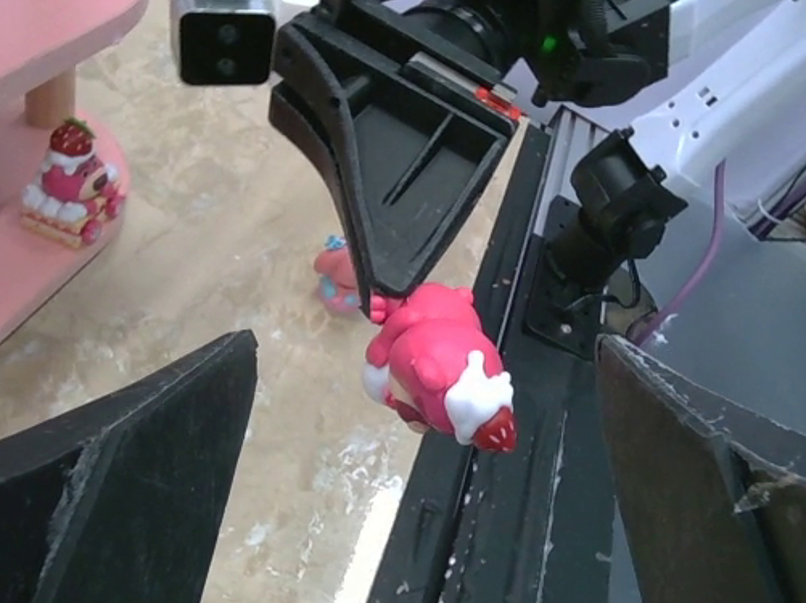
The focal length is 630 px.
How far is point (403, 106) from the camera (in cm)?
25.0
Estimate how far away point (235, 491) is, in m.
0.363
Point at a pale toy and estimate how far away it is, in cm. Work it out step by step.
Position in the image: (73, 196)
Edges: (53, 239), (96, 152)
Size in pixels = √((96 − 53)² + (239 − 152)²) = 97 px
Actual size ≈ 6.0 cm
Depth = focal length × actual size ÷ size in pixels = 630 × 6.0 ÷ 97 = 39.0 cm
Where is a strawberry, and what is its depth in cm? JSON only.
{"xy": [73, 137], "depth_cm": 35.0}
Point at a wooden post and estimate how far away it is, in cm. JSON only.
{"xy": [58, 97], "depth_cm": 41.5}
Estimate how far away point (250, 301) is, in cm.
44.9
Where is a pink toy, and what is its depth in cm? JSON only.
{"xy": [435, 367], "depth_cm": 17.3}
